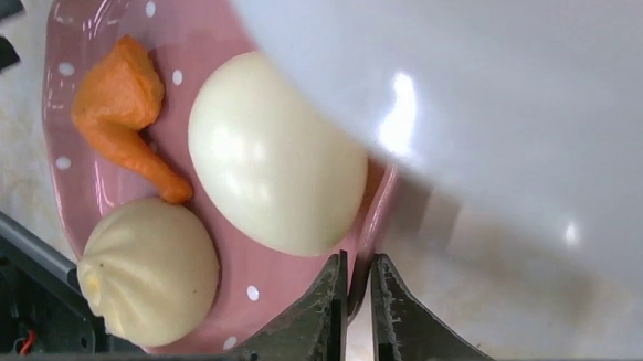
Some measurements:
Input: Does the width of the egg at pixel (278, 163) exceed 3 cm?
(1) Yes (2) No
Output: 1
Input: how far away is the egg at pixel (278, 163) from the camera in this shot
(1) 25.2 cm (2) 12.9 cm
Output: 2
